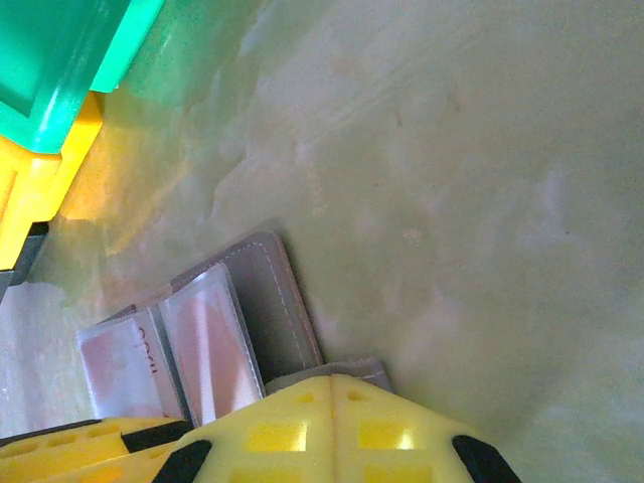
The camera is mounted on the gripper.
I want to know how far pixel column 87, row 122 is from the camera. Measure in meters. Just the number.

0.172

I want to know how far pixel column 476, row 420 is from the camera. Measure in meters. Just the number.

0.076

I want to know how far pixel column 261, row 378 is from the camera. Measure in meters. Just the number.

0.102

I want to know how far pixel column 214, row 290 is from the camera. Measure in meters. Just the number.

0.107

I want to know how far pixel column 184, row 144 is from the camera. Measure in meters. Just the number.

0.133

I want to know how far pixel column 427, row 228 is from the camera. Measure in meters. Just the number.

0.078

